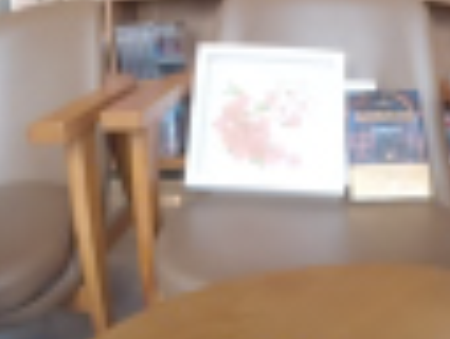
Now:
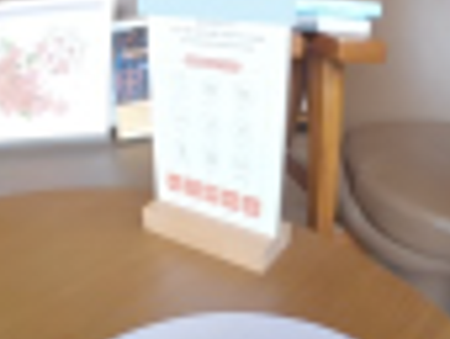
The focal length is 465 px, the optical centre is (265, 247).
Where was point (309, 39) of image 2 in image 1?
out of view
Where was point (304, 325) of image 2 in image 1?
out of view
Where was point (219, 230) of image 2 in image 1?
out of view
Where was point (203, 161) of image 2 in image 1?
out of view
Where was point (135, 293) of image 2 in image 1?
out of view
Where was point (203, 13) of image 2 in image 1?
out of view
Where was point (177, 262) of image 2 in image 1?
out of view
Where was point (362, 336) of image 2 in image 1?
out of view
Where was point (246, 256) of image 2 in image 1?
out of view
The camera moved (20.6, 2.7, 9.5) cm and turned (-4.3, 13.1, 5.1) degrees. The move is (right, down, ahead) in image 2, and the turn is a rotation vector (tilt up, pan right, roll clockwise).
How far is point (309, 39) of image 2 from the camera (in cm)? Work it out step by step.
Same point in image 1: out of view, so can't triangulate
Depth by eye ~ 56.5 cm
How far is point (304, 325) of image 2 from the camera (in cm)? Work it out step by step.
Same point in image 1: out of view, so can't triangulate
Depth by eye ~ 27.6 cm
